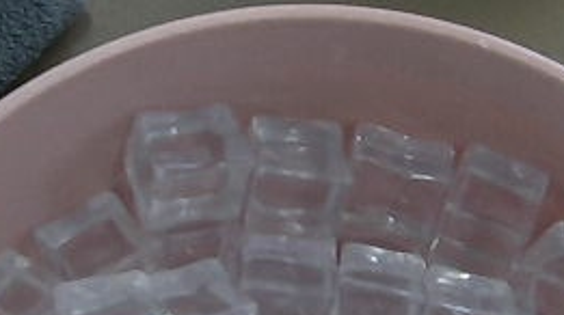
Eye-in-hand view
Pushing it away from the image centre, which direction does the ice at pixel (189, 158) go: left or right? left
Is there more horizontal room between the ice and the left edge of the photo than between it and the right edge? no
